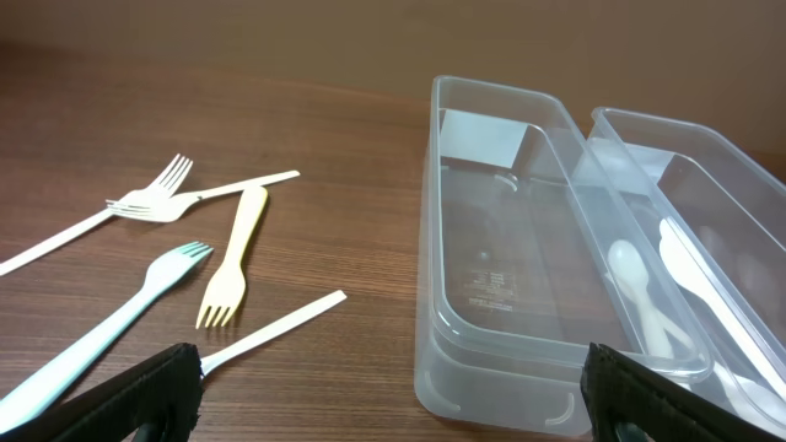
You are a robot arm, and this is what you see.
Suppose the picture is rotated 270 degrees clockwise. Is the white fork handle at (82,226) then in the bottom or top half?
bottom
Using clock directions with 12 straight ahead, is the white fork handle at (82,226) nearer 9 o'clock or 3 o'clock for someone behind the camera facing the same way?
9 o'clock
